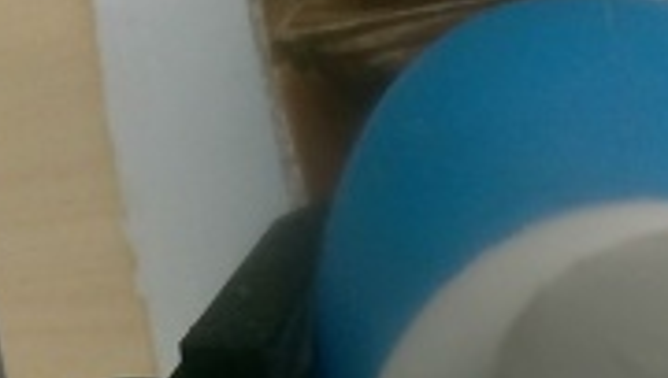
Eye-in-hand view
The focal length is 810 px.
What is the direct line distance between the point at 109,46 and the point at 72,231 in cm? Answer in JSON. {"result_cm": 9.0}
Has the point at 335,27 got more than 50 centimeters of space between it and the camera? Answer in JSON. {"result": false}
Can you tell me whether the point at 139,116 or the point at 272,361 is closer to the camera? Answer in JSON. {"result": "point at 272,361"}
